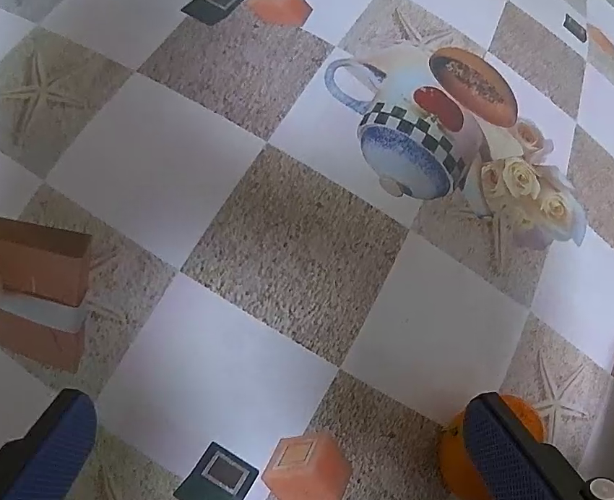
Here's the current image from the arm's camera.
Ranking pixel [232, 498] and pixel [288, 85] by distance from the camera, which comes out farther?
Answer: Pixel [288, 85].
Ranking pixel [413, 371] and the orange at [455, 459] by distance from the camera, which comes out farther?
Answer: Pixel [413, 371].
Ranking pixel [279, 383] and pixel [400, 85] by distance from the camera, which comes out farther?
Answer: Pixel [400, 85].
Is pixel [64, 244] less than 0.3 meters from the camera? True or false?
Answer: True.
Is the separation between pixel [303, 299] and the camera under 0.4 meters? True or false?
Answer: True.
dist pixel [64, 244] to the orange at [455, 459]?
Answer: 0.162 meters.
